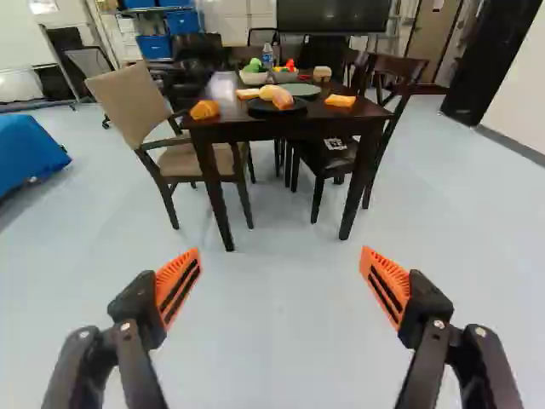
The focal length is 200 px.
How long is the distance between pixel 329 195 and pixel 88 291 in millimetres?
1570

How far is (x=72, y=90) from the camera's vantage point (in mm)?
3375

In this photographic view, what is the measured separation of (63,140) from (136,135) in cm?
254.4

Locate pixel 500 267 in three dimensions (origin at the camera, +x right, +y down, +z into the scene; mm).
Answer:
(1256, 316, 1133)

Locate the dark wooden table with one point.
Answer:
(255,129)

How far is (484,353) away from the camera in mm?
90

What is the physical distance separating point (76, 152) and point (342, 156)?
277.1 centimetres

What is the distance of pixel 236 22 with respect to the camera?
331.1cm

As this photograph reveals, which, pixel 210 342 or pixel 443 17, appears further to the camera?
pixel 443 17

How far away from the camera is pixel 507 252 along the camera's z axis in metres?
1.212

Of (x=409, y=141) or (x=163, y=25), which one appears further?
(x=163, y=25)

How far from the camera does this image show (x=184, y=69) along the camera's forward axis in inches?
114.34

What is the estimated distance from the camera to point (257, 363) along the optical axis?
81.9 cm

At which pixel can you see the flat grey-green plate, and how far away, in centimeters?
(304, 88), 105.5 centimeters

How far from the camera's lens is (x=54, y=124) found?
108.83 inches

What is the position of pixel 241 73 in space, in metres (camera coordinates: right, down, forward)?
(-0.221, -0.773, 1.124)

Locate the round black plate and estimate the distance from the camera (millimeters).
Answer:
(257, 109), 771 millimeters

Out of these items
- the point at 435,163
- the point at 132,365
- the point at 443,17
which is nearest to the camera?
the point at 132,365

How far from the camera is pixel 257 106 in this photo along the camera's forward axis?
796 mm

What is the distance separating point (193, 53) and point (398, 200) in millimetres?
3316
